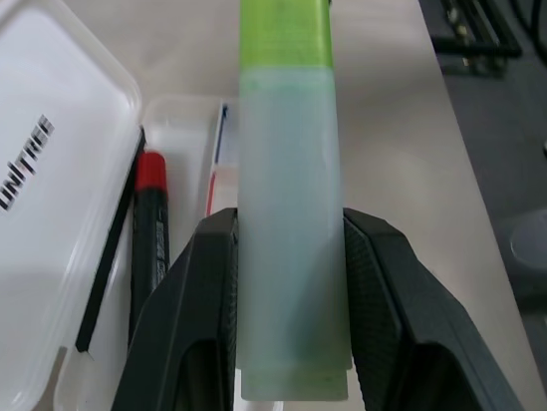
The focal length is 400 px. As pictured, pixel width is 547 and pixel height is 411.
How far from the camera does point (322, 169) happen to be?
90 mm

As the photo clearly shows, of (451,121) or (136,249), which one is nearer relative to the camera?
(136,249)

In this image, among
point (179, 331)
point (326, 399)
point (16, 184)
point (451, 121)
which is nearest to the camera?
point (179, 331)

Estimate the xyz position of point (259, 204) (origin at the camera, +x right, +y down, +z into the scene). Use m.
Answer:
(-0.003, 0.000, 0.089)

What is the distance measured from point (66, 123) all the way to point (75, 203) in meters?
0.043

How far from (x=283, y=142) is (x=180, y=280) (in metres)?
0.042

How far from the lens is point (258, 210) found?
88 mm

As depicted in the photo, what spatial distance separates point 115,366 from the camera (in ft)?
0.535

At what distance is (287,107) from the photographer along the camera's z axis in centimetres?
9.4

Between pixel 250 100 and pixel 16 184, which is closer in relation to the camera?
pixel 250 100

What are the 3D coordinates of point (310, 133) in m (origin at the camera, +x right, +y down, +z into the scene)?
(0.008, -0.017, 0.092)

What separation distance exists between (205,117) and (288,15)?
16.9 centimetres

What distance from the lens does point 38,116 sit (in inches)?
7.24

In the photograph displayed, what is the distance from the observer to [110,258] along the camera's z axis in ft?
0.637

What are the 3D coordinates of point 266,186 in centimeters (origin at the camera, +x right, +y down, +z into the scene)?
(-0.2, -0.4, 8.9)

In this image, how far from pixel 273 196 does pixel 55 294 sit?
0.424ft

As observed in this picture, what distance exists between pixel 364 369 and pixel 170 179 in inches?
7.08

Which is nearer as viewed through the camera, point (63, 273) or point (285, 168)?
point (285, 168)

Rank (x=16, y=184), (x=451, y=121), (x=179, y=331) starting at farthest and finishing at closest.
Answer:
(x=451, y=121), (x=16, y=184), (x=179, y=331)

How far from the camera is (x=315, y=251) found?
3.31 inches

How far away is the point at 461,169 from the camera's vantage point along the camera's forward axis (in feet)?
0.812

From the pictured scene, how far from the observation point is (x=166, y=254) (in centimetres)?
19.5

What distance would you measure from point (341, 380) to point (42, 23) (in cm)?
22.4
